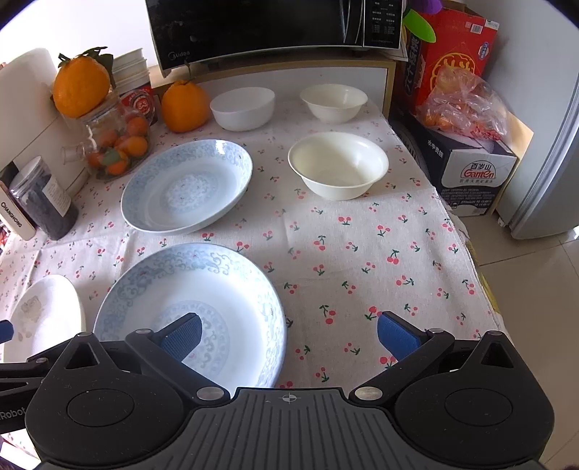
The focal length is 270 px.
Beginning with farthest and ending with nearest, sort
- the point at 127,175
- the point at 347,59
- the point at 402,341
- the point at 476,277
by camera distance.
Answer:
1. the point at 347,59
2. the point at 127,175
3. the point at 476,277
4. the point at 402,341

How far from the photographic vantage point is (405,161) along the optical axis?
34.6cm

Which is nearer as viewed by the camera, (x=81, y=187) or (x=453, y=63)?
(x=81, y=187)

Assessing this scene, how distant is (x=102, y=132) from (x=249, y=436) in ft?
1.512

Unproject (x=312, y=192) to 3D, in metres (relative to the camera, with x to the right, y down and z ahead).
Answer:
(0.026, -0.069, 0.321)

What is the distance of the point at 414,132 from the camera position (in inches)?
24.81

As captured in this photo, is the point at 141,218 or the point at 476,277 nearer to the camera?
the point at 476,277

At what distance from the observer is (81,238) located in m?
0.302

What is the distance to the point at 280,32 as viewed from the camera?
0.354 metres

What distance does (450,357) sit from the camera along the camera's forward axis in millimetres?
75

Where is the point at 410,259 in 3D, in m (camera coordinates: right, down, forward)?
(0.123, 0.010, 0.256)

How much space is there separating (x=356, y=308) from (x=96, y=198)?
1.337 feet

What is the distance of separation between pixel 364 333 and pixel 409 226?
13.6cm

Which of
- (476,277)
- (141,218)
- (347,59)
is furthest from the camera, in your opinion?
(347,59)

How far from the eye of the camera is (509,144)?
1.720 feet

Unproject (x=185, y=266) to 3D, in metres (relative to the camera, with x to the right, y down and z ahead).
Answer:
(-0.103, 0.017, 0.251)

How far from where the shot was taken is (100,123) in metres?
0.310

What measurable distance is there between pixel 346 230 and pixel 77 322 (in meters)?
0.299

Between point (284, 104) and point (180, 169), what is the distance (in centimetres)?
25.7

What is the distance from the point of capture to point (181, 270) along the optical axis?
251 mm

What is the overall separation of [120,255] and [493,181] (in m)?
0.836

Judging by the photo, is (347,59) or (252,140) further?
(347,59)

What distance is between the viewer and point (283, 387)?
0.193m
